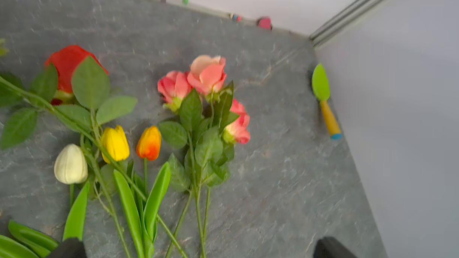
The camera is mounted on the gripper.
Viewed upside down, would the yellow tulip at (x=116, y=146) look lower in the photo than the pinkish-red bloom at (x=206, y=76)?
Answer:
No.
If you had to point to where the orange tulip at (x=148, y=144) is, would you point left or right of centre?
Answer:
Left.
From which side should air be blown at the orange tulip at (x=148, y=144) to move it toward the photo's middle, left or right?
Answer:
Left.
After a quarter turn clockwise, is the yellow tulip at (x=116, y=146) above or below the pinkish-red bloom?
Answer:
Above.
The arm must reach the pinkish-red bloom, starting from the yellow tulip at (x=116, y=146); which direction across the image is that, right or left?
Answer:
Right.
